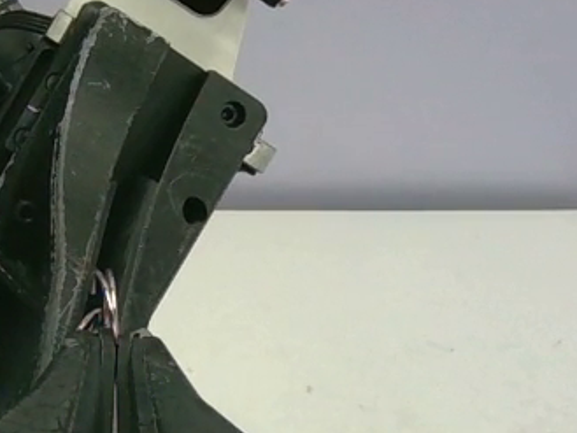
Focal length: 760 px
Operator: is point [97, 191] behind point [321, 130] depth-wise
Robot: No.
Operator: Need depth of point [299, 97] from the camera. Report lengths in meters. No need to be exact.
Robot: 0.74
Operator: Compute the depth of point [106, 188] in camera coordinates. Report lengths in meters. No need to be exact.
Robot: 0.19
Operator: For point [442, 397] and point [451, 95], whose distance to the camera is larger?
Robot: point [451, 95]
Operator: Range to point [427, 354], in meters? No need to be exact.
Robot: 0.69
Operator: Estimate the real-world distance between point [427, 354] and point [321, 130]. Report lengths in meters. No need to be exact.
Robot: 0.24
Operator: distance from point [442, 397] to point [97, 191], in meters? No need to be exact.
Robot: 0.52
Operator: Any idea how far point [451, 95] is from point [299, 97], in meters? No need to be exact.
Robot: 0.16
